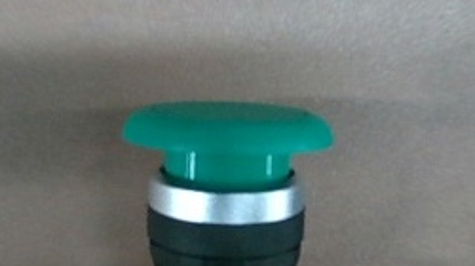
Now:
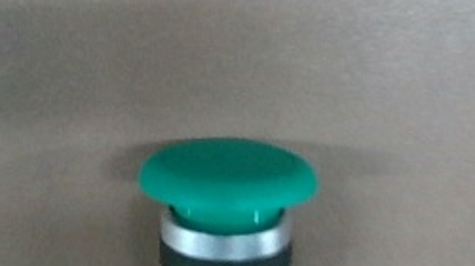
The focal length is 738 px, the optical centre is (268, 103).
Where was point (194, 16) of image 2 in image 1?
out of view
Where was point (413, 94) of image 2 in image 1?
[333, 63]
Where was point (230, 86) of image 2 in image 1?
[145, 60]
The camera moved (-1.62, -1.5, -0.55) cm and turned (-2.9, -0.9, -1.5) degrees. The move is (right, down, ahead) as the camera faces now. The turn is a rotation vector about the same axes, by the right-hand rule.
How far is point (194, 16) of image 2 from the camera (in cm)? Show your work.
Same point in image 1: out of view, so can't triangulate
Depth by eye ≈ 17.1 cm
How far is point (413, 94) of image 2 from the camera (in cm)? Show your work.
Same point in image 1: (333, 63)
Lens distortion: small
Corrected for the turn = (333, 63) rotated by (2.9, 0.9, 1.5) degrees = (347, 27)
Disparity in y = 27 − 94 = -67 px
Pixels from centre = 27 − 103 = -76 px
Depth = (focal length × move down − pixels from centre × move ahead) ÷ disparity = (738 × (-1.5) − (-76) × (-0.55)) ÷ (-67) = (-1107 − 41.8) ÷ (-67) = -1148.8 ÷ (-67) = 17.1 cm
